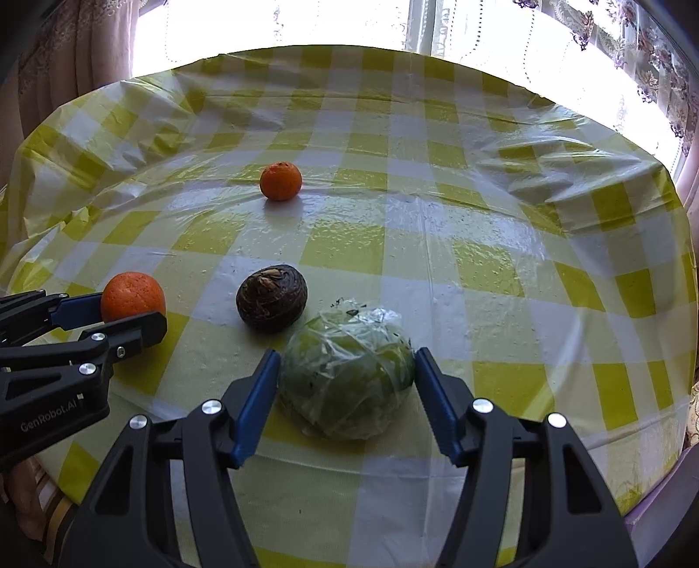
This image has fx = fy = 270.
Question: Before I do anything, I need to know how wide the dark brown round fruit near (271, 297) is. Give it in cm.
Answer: I'd put it at 4.0 centimetres.

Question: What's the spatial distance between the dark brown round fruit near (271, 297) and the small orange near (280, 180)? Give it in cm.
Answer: Close to 12.9 centimetres.

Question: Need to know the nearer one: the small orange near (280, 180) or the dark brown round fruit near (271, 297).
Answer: Pretty sure it's the dark brown round fruit.

